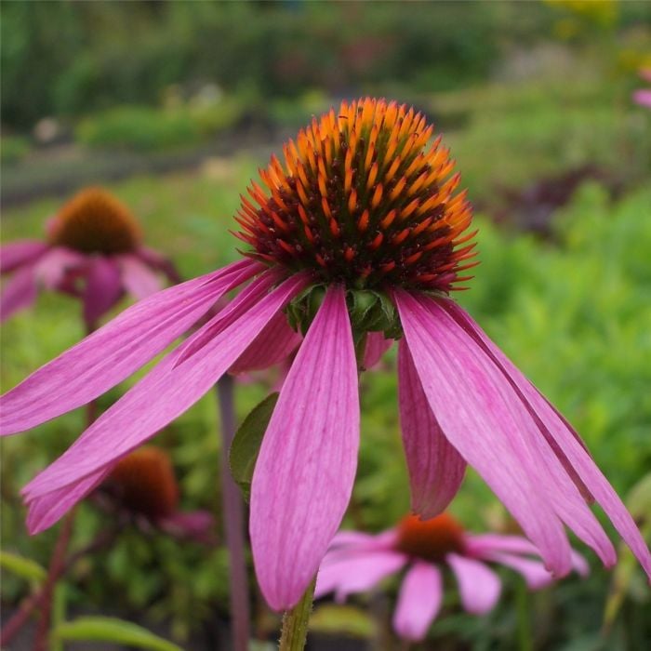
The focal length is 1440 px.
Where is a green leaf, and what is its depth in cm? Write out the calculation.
Position in the image: (250, 443)
Opposite edges: (245, 498), (272, 393)
Apparent span = √((272 - 245)² + (498 - 393)²) = 108 px
Actual span ≈ 1.7 cm
Depth = focal length × actual span / apparent span = 1440 × 1.7 / 108 = 22.7 cm
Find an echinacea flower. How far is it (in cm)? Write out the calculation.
Position in the image: (430, 567)
Opposite edges: (320, 569), (586, 564)
Apparent span = √((586 - 320)² + (569 - 564)²) = 266 px
Actual span ≈ 7.5 cm
Depth = focal length × actual span / apparent span = 1440 × 7.5 / 266 = 40.6 cm
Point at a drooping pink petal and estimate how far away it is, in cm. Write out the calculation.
Position in the image: (306, 459)
Opposite edges: (275, 607), (342, 289)
Apparent span = √((342 - 275)² + (607 - 289)²) = 325 px
Actual span ≈ 4.6 cm
Depth = focal length × actual span / apparent span = 1440 × 4.6 / 325 = 20.4 cm
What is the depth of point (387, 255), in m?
0.255
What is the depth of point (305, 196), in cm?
26.0
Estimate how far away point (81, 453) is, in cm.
21.0
